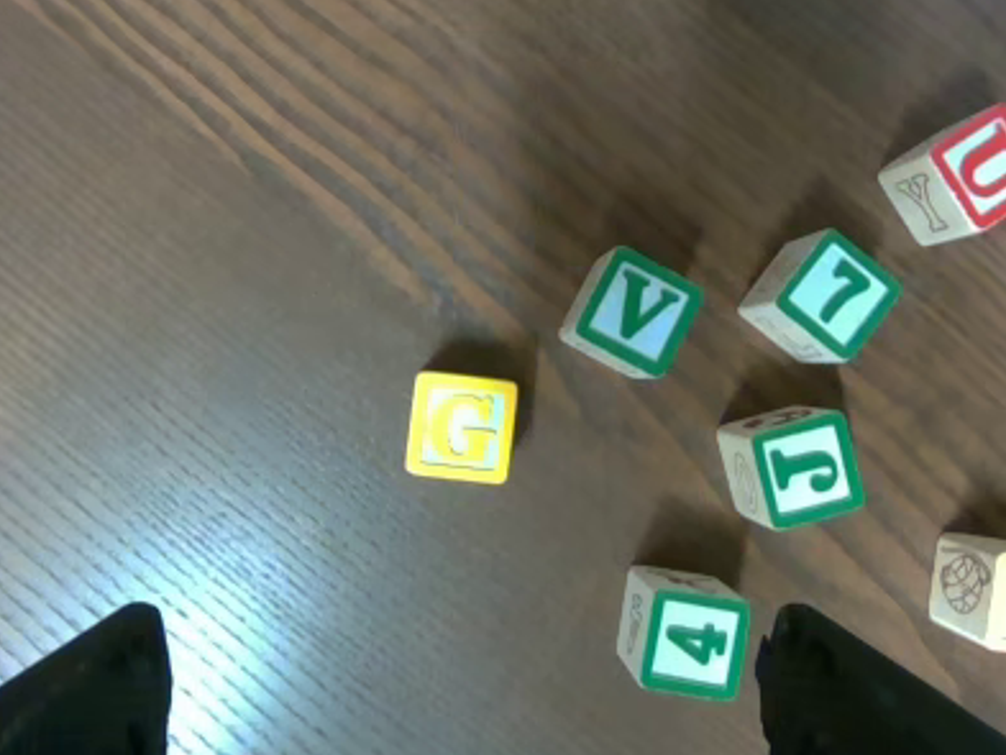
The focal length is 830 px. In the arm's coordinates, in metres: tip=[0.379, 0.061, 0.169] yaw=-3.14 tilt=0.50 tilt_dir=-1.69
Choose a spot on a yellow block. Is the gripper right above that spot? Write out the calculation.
Yellow block: at (462, 426)
Where the gripper would land: (419, 482)
Offset right in the picture ≈ 0.011 m
Offset up in the picture ≈ 0.020 m
Picture right, in the arm's axes = (cos(yaw), sin(yaw)) = (cos(-3.14), sin(-3.14)) = (-1.000, -0.002)
Picture up, in the arm's axes = (-sin(yaw), cos(yaw)) = (0.002, -1.000)
Move = offset right · picture right + offset up · picture up = 0.011 · (-1.000, -0.002) + 0.020 · (0.002, -1.000) = (-0.011, -0.020) m
New position = tip + move = (0.379, 0.061) + (-0.011, -0.020) = (0.368, 0.041) m
Distance to move = √((-0.011)² + (-0.020)²) = 0.023 m
Lined up (within 0.02 m)? 0.023 ≥ 0.02, so no
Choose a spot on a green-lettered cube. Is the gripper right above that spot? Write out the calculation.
Green-lettered cube: at (787, 446)
Where the gripper would land: (419, 482)
Offset right in the picture ≈ 0.109 m
Offset up in the picture ≈ 0.015 m
Picture right, in the arm's axes = (cos(yaw), sin(yaw)) = (cos(-3.14), sin(-3.14)) = (-1.000, -0.002)
Picture up, in the arm's axes = (-sin(yaw), cos(yaw)) = (0.002, -1.000)
Move = offset right · picture right + offset up · picture up = 0.109 · (-1.000, -0.002) + 0.015 · (0.002, -1.000) = (-0.109, -0.015) m
New position = tip + move = (0.379, 0.061) + (-0.109, -0.015) = (0.270, 0.046) m
Distance to move = √((-0.109)² + (-0.015)²) = 0.110 m
Lined up (within 0.02 m)? 0.110 ≥ 0.02, so no
